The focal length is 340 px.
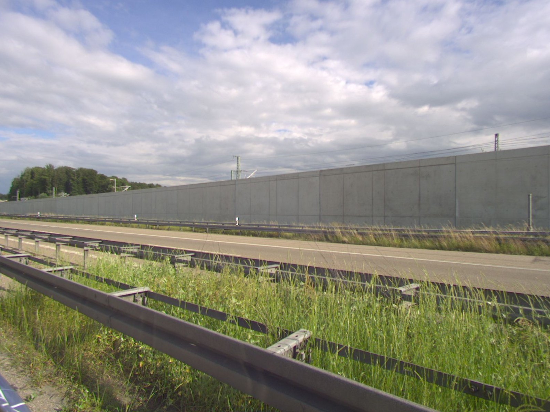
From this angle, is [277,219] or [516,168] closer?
[516,168]

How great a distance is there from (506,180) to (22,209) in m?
83.1

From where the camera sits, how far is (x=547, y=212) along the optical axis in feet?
63.3

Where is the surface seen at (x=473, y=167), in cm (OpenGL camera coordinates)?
(1216, 231, -2154)

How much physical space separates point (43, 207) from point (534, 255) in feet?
243

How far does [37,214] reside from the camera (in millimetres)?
65478

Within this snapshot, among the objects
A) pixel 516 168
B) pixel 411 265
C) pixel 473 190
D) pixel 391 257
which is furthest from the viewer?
pixel 473 190

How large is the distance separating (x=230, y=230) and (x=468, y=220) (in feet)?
53.6

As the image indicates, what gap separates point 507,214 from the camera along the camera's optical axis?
2037 centimetres

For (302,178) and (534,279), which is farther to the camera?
(302,178)

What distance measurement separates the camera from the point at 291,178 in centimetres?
3024

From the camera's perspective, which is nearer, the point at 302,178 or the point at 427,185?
the point at 427,185

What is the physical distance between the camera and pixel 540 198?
63.8 feet

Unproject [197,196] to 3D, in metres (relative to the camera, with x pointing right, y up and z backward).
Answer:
(-8.87, 1.03, -38.69)

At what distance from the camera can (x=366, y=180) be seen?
2583cm

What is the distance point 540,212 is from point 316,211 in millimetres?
14381

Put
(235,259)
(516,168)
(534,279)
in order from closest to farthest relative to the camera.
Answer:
(534,279) → (235,259) → (516,168)

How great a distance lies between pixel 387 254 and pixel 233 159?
52360 millimetres

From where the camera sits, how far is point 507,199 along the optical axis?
66.9 ft

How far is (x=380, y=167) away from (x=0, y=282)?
75.6ft

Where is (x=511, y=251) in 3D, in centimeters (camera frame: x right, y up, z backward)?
(1005, -189, -1500)

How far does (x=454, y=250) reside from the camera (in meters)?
16.2

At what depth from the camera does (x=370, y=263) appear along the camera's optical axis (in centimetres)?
1061
